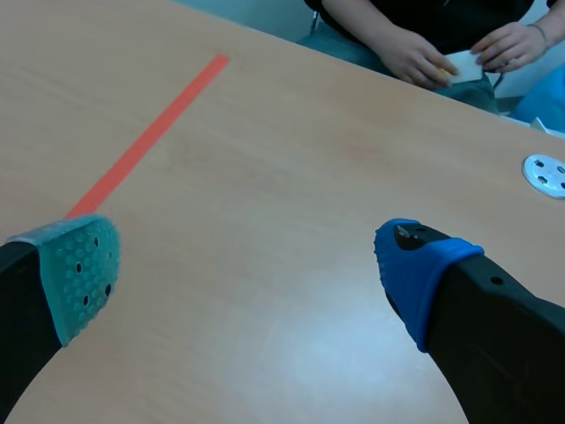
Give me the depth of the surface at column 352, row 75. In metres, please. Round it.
approximately 0.60 metres
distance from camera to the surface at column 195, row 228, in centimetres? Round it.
approximately 40 centimetres
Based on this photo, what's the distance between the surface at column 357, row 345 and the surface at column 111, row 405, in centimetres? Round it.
approximately 20 centimetres
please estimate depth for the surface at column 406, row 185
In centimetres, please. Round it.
approximately 48 centimetres
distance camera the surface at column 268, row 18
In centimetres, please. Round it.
approximately 109 centimetres
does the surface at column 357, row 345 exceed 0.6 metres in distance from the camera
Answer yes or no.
no
